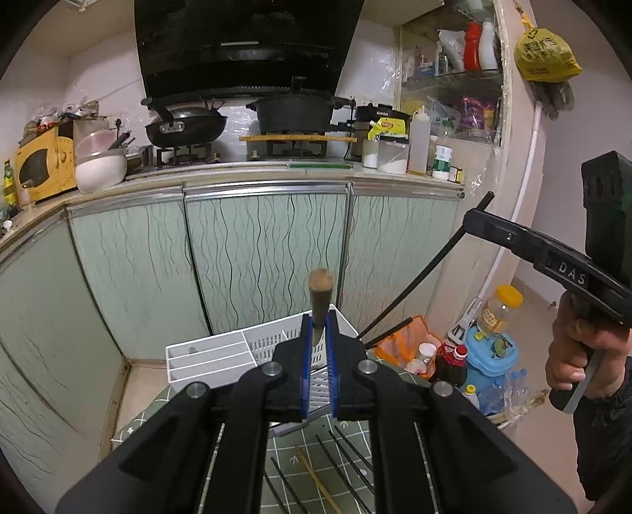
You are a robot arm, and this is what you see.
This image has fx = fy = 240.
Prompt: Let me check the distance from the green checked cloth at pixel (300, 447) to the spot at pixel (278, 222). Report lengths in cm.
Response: Roughly 53.7 cm.

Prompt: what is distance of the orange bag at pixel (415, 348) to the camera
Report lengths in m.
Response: That's 0.807 m.

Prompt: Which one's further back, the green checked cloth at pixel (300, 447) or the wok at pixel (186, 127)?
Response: The wok, by depth.

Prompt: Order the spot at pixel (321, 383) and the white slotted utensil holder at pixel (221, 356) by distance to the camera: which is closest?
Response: The white slotted utensil holder at pixel (221, 356) is in front.

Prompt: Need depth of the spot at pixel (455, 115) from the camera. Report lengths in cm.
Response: 73.7 cm from the camera.

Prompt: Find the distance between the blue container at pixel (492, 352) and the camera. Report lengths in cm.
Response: Estimated at 70.5 cm.

